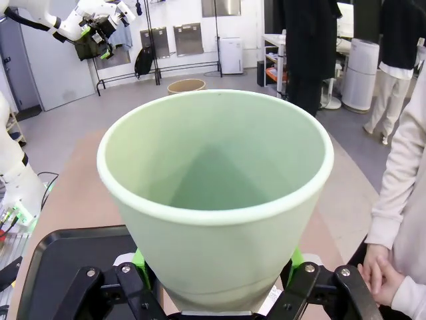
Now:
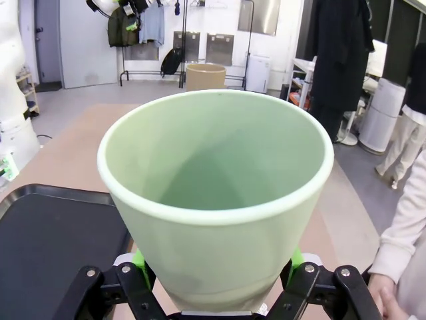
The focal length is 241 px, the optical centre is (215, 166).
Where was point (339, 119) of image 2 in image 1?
[319, 87]
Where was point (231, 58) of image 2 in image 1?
[201, 45]
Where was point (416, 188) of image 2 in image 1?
[397, 163]
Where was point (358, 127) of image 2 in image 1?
[339, 89]
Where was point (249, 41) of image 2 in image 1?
[216, 25]
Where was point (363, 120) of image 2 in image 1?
[343, 82]
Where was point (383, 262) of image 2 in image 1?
[376, 233]
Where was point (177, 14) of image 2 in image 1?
[139, 14]
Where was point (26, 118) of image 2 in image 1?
[25, 164]
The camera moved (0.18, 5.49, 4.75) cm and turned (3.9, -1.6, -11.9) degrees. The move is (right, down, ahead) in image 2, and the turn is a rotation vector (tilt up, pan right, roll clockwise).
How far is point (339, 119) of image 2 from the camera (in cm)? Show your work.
Match in image 1: (319, 87)
Lens distortion: too large to triangulate
Estimated depth: about 181.9 cm
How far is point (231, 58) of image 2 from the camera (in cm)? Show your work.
Match in image 1: (201, 45)
Lens distortion: too large to triangulate
Estimated depth: about 357.9 cm
